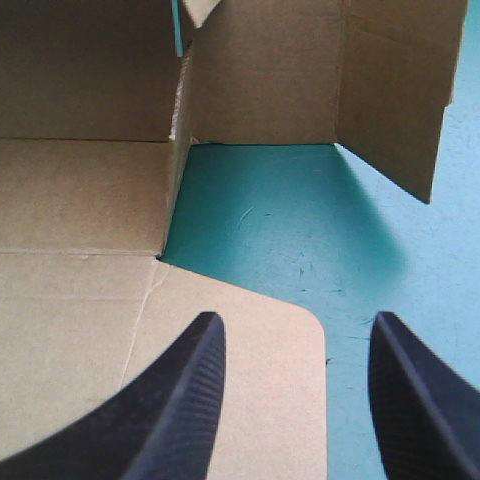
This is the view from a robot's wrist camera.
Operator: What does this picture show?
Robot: An opened-out piece of brown cardboard, apparently a box, sits on a blue-green surface, with two dark gripper fingers at the bottom of the view.
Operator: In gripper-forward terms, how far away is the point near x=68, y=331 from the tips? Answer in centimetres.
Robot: ~11.9 cm
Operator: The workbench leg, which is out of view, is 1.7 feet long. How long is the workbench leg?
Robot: The workbench leg is 1.7 feet long.
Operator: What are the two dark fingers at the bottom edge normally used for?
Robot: Gripping and picking up objects
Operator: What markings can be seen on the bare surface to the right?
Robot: Thin scratches or creases
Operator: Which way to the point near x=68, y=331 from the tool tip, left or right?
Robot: left
